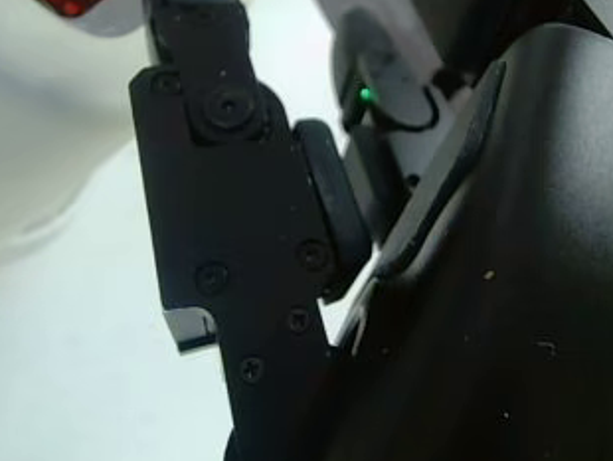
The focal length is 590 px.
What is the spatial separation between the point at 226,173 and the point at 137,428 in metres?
0.213

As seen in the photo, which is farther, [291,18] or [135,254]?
[291,18]

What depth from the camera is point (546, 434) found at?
5.4 cm

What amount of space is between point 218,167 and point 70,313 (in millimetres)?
202

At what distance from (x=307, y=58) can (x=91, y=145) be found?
1.239ft

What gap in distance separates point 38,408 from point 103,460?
33 mm

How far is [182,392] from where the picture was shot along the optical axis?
0.939 ft

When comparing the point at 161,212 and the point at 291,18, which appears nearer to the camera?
the point at 161,212

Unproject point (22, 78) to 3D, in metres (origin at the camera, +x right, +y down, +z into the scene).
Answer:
(-0.054, -0.029, 0.116)

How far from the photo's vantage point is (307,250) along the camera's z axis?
77mm

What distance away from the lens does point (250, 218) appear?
7.8 centimetres

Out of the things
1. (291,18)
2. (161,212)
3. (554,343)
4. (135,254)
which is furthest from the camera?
(291,18)

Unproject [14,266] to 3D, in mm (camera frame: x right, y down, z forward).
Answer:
(-115, 13, 247)

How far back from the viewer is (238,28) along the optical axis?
0.291ft

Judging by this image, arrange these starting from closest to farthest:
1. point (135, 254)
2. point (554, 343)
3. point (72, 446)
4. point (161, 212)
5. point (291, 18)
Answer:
1. point (554, 343)
2. point (161, 212)
3. point (72, 446)
4. point (135, 254)
5. point (291, 18)

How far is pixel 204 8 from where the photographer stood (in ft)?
0.294

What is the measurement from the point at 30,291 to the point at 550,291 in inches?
9.20

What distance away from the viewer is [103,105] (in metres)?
0.126

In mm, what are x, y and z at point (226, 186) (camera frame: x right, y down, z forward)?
(-10, -6, 79)

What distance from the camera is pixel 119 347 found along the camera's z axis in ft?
0.886

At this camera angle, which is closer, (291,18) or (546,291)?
(546,291)

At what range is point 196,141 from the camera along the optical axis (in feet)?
0.266
